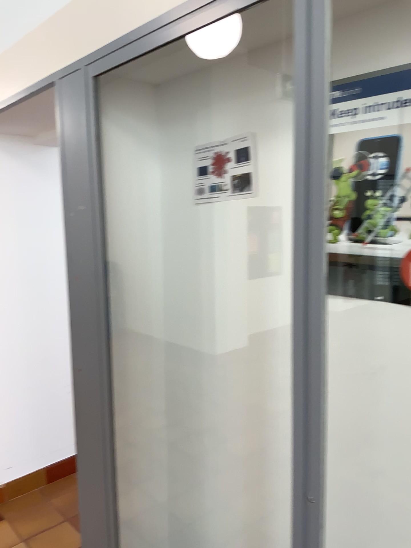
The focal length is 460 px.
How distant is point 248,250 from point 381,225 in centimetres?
48

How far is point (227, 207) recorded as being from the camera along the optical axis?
1.63 metres

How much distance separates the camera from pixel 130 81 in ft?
5.57

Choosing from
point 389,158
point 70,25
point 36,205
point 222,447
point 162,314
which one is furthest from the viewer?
point 36,205

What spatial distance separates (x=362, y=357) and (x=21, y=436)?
2.28 metres

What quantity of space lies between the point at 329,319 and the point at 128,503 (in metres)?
1.09

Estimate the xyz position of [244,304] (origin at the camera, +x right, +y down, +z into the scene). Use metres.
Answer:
(0.14, 0.13, 1.61)

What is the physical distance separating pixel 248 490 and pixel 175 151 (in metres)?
1.31

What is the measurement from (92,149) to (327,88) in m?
0.87

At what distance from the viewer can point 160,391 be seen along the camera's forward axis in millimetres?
1925

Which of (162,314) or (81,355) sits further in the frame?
(162,314)

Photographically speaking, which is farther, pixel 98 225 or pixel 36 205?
pixel 36 205

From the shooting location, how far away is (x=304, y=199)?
91 centimetres

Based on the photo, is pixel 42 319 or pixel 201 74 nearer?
pixel 201 74

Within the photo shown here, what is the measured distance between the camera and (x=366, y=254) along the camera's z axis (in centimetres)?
124

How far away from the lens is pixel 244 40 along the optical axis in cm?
141

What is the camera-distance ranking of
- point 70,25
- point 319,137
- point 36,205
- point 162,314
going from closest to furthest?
point 319,137 < point 70,25 < point 162,314 < point 36,205

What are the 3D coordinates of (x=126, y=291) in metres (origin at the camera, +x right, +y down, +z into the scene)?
(-0.30, 0.09, 1.77)

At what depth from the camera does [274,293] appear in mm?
1500

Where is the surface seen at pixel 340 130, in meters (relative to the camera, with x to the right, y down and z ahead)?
(0.38, -0.38, 1.26)

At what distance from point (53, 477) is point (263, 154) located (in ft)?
8.21

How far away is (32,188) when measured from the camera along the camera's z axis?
8.85 ft

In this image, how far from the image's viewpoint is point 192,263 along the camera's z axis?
70.7 inches
